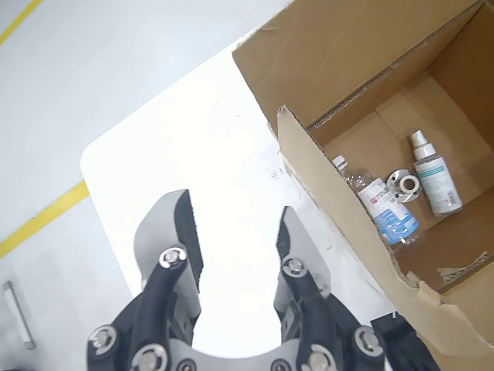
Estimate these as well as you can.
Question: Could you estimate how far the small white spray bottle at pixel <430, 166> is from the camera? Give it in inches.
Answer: Depth: 12.9 inches.

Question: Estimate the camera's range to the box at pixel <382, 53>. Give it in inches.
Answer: The box at pixel <382, 53> sits about 8.8 inches away.

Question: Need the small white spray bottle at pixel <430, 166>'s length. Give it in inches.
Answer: close to 5.4 inches

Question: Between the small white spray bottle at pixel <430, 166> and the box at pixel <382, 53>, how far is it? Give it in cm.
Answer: approx 20.3 centimeters

